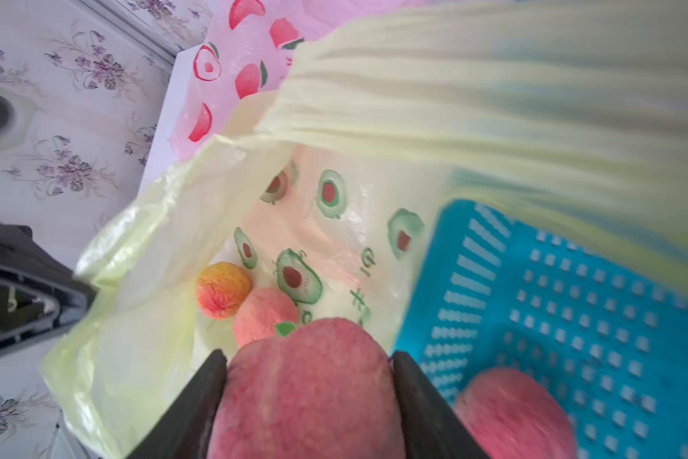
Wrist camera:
the pink bag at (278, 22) lateral side relative to the gripper = left
the peach at (223, 284) offset from gripper (L/R) = 10.4 cm to the left
the blue basket at (518, 301) lateral position vs fingertips = 15.7 cm to the right
camera-to-peach at (223, 284) distance = 33.5 cm
end effector to the blue basket at (518, 301) axial = 9.9 cm
